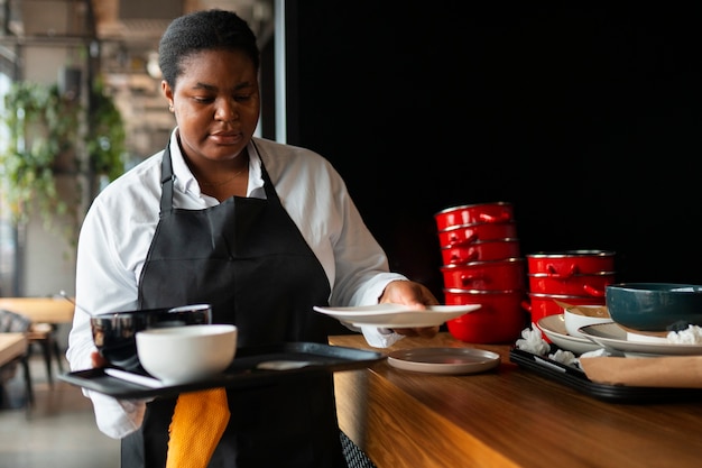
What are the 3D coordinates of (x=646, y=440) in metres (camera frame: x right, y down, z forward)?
(0.38, 0.26, 0.95)

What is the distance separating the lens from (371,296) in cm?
153

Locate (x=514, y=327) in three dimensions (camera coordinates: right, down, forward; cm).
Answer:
(44, 25, 199)

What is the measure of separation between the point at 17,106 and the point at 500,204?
5.02 metres

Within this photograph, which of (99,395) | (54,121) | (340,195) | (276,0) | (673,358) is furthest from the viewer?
(54,121)

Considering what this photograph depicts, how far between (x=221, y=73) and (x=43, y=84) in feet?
16.7

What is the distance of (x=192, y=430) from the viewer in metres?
1.33

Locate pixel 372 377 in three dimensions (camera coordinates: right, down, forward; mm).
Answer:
(45, 295, 1528)

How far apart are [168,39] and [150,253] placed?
45 centimetres

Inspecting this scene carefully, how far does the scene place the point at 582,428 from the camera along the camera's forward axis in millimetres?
1025

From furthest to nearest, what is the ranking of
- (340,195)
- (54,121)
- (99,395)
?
(54,121) → (340,195) → (99,395)

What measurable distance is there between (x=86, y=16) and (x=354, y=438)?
5.50 metres

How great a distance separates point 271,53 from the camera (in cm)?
361

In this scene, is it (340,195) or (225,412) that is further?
(340,195)

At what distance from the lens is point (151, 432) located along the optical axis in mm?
1506

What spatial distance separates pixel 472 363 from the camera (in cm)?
149

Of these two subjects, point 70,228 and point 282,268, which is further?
point 70,228

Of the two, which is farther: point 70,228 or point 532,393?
point 70,228

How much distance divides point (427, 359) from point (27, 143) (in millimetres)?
5212

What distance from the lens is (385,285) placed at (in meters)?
1.51

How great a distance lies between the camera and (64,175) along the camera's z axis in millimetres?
6023

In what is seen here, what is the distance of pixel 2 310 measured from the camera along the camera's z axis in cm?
514

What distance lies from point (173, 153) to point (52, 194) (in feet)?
15.8
